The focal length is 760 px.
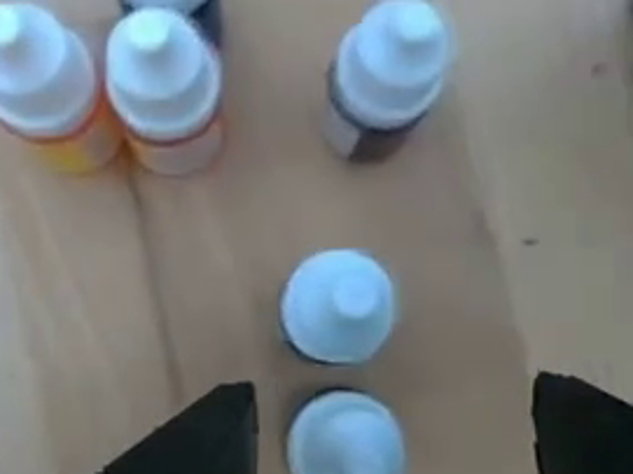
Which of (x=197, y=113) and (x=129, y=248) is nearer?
(x=197, y=113)

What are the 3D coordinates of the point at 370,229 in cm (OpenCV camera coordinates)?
(1.1, -0.1, 15.0)

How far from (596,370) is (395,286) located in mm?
44

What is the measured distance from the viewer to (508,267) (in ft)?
0.496

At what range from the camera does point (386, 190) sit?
0.151 metres

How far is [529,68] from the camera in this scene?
0.158 meters

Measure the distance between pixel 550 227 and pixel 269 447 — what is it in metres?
0.071

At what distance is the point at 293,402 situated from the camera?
0.471 ft

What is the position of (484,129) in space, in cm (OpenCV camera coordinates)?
(3.4, -2.2, 15.5)

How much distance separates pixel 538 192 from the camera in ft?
0.506

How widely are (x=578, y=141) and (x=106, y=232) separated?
0.317 feet

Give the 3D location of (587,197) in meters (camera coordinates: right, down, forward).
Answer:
(0.056, -0.008, 0.155)

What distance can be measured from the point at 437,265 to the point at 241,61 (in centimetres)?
5.6

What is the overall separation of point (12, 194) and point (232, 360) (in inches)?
2.06

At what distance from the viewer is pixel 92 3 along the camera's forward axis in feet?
0.495

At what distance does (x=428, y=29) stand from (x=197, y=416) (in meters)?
0.062

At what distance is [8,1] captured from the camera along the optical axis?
0.149m

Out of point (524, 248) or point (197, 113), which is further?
point (524, 248)

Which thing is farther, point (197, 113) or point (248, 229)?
point (248, 229)

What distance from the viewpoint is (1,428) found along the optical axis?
0.138m

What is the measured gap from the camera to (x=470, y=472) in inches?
5.69
